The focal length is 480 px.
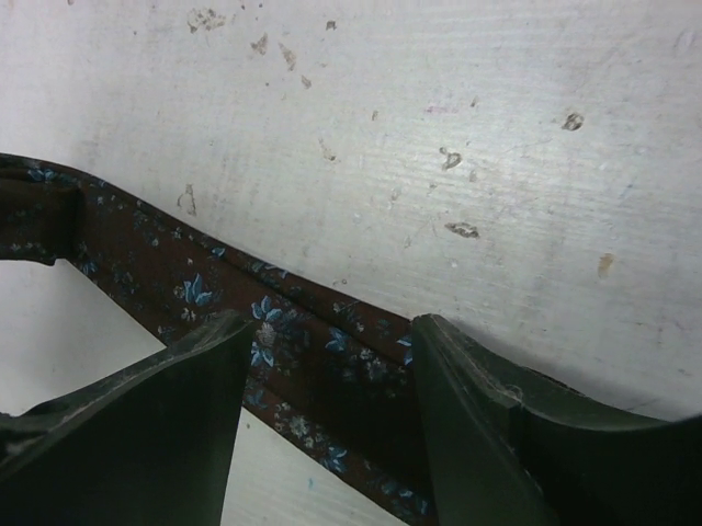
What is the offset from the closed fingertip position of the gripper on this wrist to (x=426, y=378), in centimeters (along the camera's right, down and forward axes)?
(2.8, 1.4, -1.6)

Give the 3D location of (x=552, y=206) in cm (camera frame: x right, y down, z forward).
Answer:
(6.0, -1.7, 14.4)

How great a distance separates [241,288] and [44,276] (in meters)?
0.146

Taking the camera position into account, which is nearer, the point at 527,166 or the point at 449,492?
the point at 449,492

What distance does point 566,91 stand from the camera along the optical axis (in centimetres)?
14.2

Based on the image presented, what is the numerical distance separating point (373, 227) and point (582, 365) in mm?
79

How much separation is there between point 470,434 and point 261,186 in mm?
132

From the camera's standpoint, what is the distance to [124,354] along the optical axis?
22.8cm

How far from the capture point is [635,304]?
13.4 centimetres

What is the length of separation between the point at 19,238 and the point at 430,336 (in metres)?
0.196

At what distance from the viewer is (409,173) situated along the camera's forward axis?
0.164 metres

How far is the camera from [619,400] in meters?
0.136

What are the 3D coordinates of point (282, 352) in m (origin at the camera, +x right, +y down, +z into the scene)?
(-0.026, 0.033, 0.178)

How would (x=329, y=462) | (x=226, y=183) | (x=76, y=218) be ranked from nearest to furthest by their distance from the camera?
(x=329, y=462) → (x=226, y=183) → (x=76, y=218)

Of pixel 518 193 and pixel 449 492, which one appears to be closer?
pixel 449 492

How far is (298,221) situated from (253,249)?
2.4 centimetres

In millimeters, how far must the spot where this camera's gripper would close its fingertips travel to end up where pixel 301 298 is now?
31

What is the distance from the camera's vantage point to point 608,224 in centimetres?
13.7

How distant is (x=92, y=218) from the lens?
225 mm

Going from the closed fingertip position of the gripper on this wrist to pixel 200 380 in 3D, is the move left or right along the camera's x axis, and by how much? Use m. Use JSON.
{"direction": "left", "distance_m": 0.025}

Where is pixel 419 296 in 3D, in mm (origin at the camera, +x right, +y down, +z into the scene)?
(23, 11, 162)

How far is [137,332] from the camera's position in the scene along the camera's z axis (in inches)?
8.80

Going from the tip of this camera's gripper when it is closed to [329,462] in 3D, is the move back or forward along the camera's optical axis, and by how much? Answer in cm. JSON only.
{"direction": "forward", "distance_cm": 2.0}

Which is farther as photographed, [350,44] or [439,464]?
[350,44]

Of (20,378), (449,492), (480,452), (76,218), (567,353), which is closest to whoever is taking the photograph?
(480,452)

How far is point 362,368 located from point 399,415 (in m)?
0.020

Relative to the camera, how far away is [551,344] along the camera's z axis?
14.4cm
